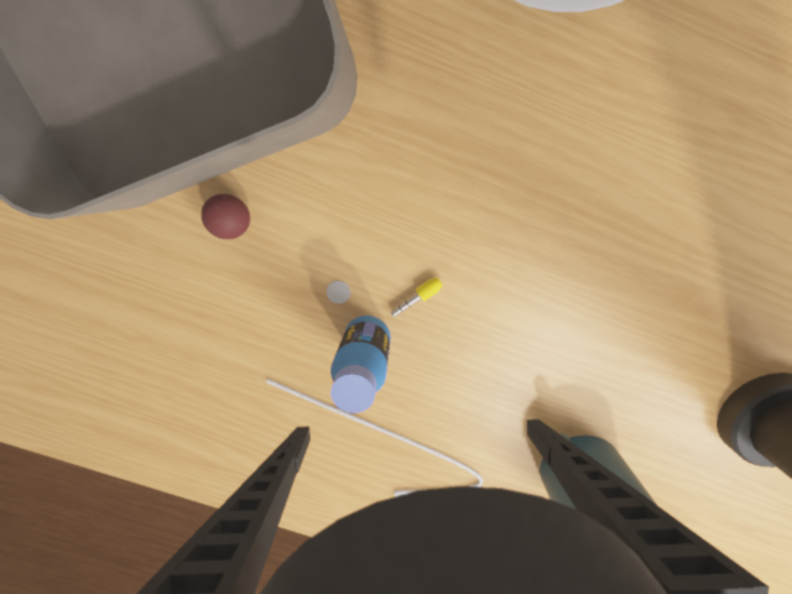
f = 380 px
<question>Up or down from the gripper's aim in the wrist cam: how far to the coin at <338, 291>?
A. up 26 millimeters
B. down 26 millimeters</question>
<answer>A.</answer>
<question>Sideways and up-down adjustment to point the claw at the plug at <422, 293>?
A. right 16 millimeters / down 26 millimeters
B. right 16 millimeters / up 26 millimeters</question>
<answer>B.</answer>
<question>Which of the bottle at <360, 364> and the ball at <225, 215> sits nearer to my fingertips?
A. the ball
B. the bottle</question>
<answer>B.</answer>
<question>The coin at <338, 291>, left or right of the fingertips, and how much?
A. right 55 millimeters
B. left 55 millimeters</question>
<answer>B.</answer>
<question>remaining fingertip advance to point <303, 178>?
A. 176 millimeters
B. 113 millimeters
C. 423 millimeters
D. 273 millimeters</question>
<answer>A.</answer>
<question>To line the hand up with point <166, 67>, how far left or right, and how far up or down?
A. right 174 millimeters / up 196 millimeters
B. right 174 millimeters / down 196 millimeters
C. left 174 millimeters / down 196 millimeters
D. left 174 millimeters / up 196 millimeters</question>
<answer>D.</answer>
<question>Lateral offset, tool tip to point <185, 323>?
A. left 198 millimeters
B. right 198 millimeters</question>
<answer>A.</answer>
